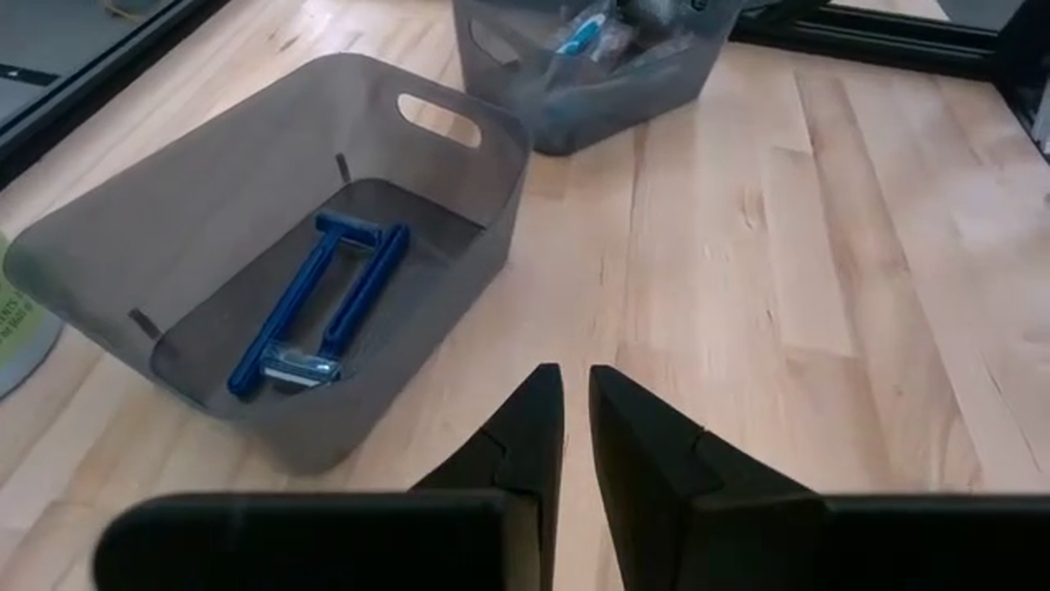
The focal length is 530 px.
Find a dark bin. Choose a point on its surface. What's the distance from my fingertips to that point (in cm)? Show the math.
Where the fingertips would meet: pixel (578, 393), depth ≈ 11.0 cm
Dark bin: pixel (161, 261), depth ≈ 25.5 cm
Ahead = object depth - fingertip depth = 25.5 - 11.0 = 14.5 cm
Right of the fingertips ≈ -18.8 cm
Down from the fingertips ≈ -3.8 cm
Distance = √(ahead² + right² + down²) = √(14.5² + (-18.8)² + (-3.8)²) = 24.0 cm
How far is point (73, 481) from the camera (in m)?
0.226
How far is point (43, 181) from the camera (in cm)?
33.2
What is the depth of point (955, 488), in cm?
25.4
